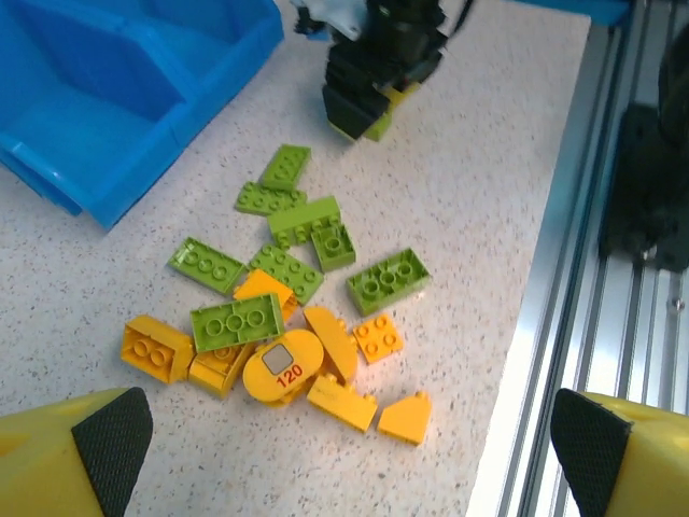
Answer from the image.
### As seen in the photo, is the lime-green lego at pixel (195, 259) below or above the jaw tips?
above

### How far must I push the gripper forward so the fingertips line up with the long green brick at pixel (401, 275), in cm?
approximately 23.8 cm

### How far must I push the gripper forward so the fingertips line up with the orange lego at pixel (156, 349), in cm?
approximately 17.1 cm

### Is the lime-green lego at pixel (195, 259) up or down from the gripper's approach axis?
down

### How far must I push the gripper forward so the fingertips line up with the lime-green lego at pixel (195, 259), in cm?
approximately 26.8 cm

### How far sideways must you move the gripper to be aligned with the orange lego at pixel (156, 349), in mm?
left 141 mm

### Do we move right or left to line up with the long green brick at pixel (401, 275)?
right

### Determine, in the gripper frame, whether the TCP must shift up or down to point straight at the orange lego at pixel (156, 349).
down

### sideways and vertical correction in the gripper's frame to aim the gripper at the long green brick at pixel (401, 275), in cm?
right 4.1 cm, down 9.8 cm

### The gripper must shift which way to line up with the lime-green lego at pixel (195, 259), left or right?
left

